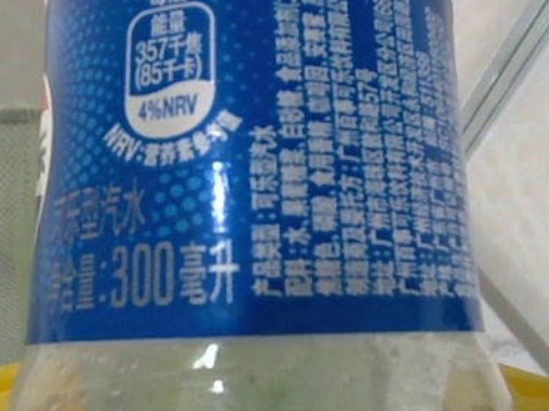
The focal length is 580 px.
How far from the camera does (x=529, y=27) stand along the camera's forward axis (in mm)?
710

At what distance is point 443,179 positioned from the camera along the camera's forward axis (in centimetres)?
6.4

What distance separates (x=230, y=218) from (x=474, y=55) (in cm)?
74.3

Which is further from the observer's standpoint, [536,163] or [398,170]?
[536,163]

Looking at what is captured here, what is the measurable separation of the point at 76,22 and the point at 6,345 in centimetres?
38.5

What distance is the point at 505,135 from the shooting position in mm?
782

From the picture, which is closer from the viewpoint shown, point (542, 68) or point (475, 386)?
point (475, 386)

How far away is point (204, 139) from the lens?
0.06m

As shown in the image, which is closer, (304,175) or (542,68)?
(304,175)

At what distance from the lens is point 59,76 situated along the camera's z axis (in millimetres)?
67

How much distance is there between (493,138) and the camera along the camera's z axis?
798 millimetres

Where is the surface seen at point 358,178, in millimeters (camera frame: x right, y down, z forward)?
(8, -3, 56)

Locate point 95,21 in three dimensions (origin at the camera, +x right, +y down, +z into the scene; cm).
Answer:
(-2.0, -2.0, 6.2)

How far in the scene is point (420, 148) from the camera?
0.06m

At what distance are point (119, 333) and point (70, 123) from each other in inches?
0.97

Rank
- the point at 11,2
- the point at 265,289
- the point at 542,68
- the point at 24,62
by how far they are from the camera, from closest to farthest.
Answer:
1. the point at 265,289
2. the point at 11,2
3. the point at 24,62
4. the point at 542,68

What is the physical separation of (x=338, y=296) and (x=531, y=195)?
2.573 ft

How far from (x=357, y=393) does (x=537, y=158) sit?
77.8 cm

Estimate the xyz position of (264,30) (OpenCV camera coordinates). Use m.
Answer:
(-0.001, -0.017, 0.056)

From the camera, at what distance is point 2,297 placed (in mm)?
362

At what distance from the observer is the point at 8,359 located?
15.93 inches

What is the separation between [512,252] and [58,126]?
32.02 inches

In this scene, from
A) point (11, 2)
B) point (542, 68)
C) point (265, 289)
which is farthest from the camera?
point (542, 68)
